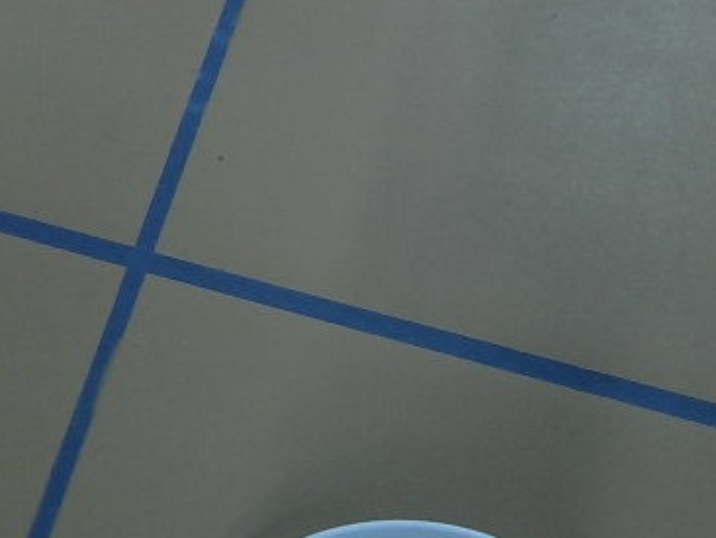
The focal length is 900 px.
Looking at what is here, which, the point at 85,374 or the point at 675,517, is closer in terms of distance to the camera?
the point at 675,517

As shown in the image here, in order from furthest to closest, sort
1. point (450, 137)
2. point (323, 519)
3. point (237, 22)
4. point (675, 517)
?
point (237, 22) > point (450, 137) > point (323, 519) > point (675, 517)

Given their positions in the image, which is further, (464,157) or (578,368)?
(464,157)

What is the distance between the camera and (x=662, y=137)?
1.342 ft

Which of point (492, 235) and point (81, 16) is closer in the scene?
point (492, 235)

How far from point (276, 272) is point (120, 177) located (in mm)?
93

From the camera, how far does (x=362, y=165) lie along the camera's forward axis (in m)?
0.431

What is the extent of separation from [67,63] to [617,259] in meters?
0.289

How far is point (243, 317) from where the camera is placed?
426mm

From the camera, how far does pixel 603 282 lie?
40.0cm

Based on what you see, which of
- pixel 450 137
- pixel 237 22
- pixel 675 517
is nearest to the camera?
pixel 675 517

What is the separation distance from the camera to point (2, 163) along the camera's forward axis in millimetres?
463

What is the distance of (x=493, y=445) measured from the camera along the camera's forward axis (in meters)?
0.395

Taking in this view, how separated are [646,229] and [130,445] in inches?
9.97

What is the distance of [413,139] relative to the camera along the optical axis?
16.91 inches

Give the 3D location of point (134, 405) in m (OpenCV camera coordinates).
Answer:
(-0.101, 0.062, 0.426)

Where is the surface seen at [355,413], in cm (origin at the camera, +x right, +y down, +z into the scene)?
(-0.1, 6.5, 40.8)

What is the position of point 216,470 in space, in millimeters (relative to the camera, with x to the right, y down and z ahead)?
(-62, 89, 413)

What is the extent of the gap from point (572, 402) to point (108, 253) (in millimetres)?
228

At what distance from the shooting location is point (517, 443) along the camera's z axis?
1.290ft

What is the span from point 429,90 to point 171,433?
199 millimetres

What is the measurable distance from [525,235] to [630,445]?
10.4cm

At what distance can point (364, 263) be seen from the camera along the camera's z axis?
0.421m
